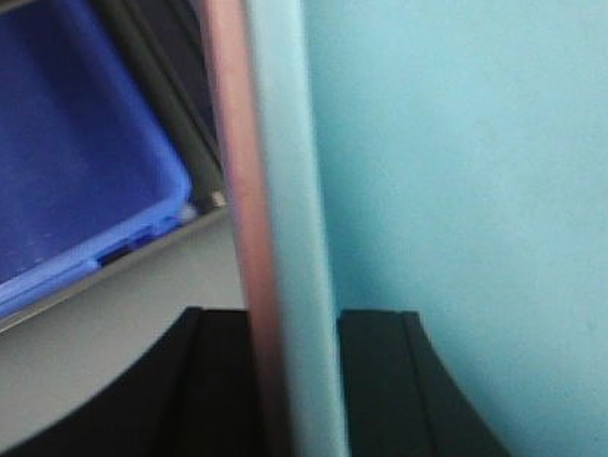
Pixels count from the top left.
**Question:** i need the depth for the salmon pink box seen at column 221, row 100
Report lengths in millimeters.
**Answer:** Depth: 94 millimeters.

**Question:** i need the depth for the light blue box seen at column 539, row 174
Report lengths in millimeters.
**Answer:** Depth: 168 millimeters.

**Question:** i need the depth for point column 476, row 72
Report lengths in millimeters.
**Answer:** Depth: 162 millimeters.

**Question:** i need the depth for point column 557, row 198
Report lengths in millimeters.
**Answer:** Depth: 169 millimeters.

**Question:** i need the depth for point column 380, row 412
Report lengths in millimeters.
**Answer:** Depth: 85 millimeters.

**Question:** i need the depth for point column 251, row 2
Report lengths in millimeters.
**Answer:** Depth: 87 millimeters.

